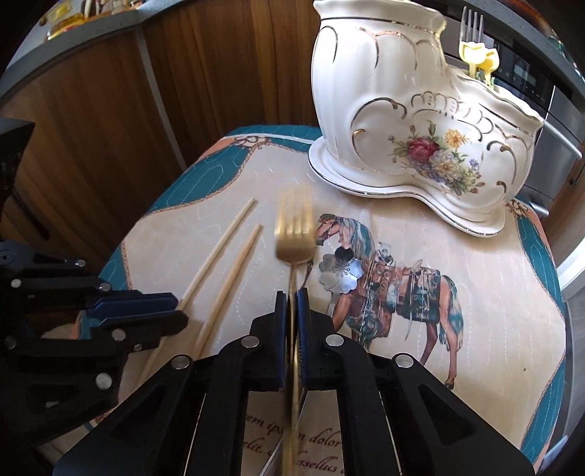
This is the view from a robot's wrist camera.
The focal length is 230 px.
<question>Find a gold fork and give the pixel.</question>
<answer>x=295, y=234</answer>
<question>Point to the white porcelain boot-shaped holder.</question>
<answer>x=409, y=121</answer>
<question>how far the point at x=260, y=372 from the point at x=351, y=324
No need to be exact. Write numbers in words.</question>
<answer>seven centimetres</answer>
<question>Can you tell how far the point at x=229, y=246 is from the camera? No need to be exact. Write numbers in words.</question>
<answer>sixteen centimetres</answer>
